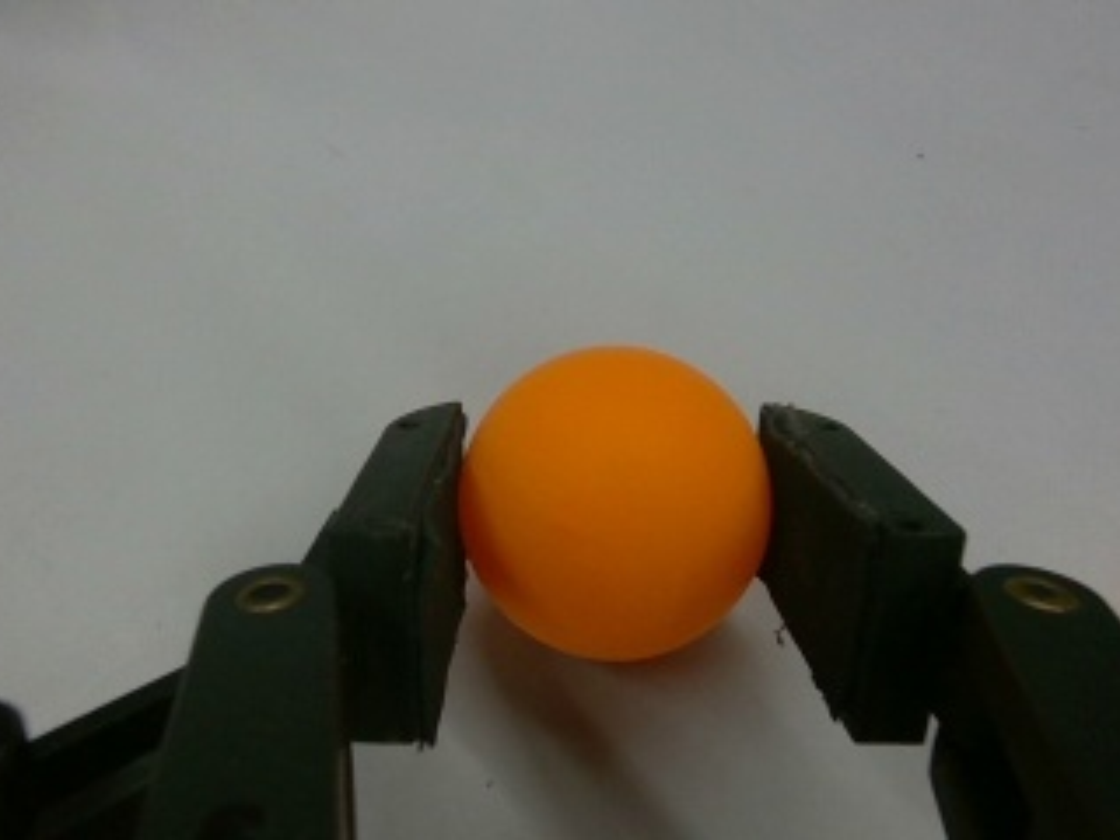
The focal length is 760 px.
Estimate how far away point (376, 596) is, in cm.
6.7
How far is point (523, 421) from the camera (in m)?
0.076
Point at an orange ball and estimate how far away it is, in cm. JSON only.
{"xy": [614, 467], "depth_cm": 7.0}
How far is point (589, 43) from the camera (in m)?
0.191
